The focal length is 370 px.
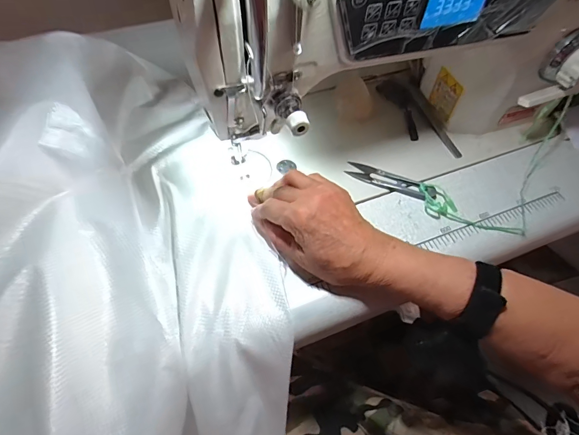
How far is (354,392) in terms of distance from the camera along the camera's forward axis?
1.536 ft

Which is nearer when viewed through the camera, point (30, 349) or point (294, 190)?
point (30, 349)

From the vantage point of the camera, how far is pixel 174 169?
39.5 cm

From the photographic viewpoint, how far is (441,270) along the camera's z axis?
1.029ft

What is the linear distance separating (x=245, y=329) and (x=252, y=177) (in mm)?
162

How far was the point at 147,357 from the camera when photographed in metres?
0.302

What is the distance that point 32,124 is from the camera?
12.84 inches

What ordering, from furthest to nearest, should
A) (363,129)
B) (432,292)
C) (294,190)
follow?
1. (363,129)
2. (294,190)
3. (432,292)

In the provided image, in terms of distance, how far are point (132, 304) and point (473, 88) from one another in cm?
39.5

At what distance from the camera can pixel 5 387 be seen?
25.4 cm

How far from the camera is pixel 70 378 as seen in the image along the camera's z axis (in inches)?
10.60

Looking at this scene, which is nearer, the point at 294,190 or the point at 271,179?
the point at 294,190

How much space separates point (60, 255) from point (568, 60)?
1.606 feet

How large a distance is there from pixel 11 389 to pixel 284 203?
0.235 meters

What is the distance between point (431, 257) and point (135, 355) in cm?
25.8

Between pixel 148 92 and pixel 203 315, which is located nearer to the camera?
pixel 203 315

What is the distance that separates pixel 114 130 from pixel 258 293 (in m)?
0.215

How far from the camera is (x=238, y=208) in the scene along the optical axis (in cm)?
38.3

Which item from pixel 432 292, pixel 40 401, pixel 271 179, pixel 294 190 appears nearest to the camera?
pixel 40 401

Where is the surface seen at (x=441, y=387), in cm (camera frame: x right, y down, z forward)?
(19.5, 21.7, 47.4)

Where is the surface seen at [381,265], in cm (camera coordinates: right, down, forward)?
(8.0, 4.1, 32.2)

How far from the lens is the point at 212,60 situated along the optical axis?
10.17 inches

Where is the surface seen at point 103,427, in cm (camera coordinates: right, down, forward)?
(-13.5, 15.2, 27.5)
